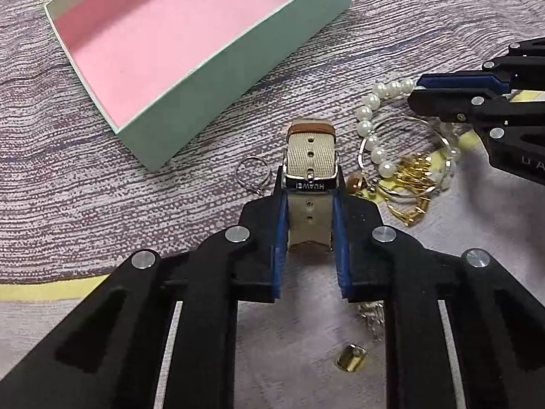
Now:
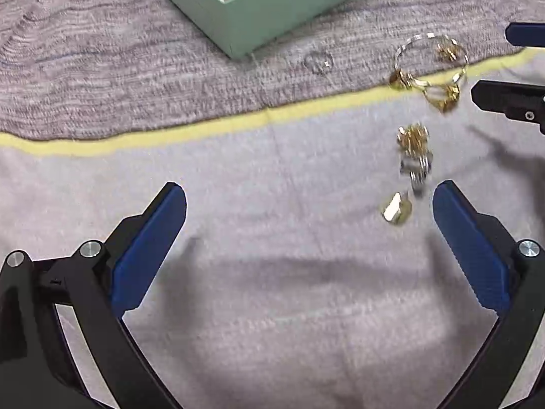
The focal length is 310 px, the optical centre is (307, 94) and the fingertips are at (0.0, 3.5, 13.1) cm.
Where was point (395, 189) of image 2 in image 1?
[350, 339]
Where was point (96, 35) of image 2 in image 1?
[6, 131]
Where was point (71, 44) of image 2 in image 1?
out of view
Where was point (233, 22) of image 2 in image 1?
[137, 145]
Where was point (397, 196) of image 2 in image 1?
[352, 344]
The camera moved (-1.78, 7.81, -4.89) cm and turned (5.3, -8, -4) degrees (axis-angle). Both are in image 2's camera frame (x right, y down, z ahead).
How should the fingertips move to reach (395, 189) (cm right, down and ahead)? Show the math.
Match in image 1: (350, 339)
Lens distortion: too large to triangulate
Depth by eye ~ 14.6 cm
Right of the camera ~ 4.4 cm
Down from the camera ~ 4.8 cm
Offset = (right, down, depth) - fingertips = (4.4, 4.8, 14.6) - (0.0, 3.5, 13.1) = (4.4, 1.3, 1.5) cm
Would the fingertips close on that exact spot? maybe
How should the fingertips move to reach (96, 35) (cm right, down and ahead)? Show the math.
Match in image 1: (6, 131)
Lens distortion: too large to triangulate
Depth by eye ~ 22.0 cm
Right of the camera ~ -18.4 cm
Down from the camera ~ -5.2 cm
Offset = (right, down, depth) - fingertips = (-18.4, -5.2, 22.0) - (0.0, 3.5, 13.1) = (-18.4, -8.7, 8.9) cm
Would the fingertips close on that exact spot? no
